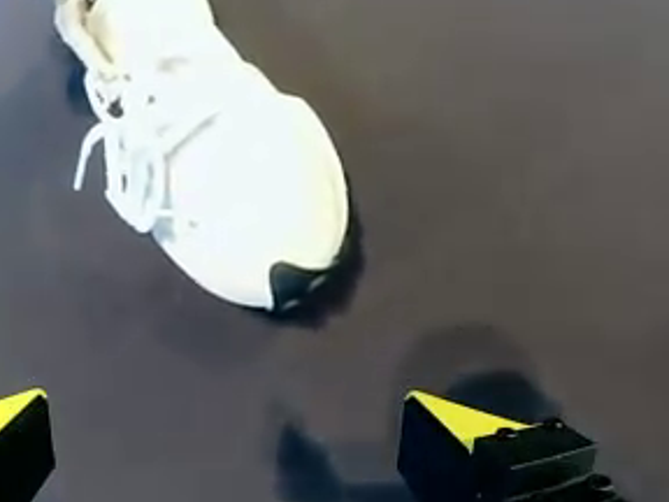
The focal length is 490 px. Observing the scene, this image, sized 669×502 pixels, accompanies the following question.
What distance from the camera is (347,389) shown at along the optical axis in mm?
245

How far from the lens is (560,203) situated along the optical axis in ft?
0.79

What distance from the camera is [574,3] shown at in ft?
0.86

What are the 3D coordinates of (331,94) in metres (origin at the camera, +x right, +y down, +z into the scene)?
(0.000, -0.095, 0.289)

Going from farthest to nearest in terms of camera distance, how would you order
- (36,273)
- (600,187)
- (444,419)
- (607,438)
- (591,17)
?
(36,273) → (591,17) → (600,187) → (607,438) → (444,419)

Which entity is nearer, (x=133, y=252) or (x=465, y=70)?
(x=465, y=70)

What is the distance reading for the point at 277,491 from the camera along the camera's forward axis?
0.783 ft

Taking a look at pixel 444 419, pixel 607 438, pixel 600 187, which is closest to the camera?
pixel 444 419

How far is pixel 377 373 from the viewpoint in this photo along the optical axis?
0.24 meters

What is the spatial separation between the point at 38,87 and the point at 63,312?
222 millimetres

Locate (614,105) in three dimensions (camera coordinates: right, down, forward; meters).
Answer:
(0.169, -0.079, 0.245)

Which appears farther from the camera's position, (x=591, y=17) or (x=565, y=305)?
(x=591, y=17)

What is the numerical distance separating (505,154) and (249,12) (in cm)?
20.6

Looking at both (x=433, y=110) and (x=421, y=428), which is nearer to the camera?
(x=421, y=428)

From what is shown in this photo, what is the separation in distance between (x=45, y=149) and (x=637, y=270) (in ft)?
1.39

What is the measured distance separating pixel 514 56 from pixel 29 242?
0.37 m

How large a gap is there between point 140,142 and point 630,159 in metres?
0.26

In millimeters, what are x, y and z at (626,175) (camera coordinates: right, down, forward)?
(165, -38, 235)

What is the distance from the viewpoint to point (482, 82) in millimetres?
268

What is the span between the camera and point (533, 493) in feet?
0.24

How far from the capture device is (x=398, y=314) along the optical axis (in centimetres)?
24.9

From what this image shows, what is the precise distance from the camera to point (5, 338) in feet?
1.00

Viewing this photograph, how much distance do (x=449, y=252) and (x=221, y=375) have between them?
0.460ft
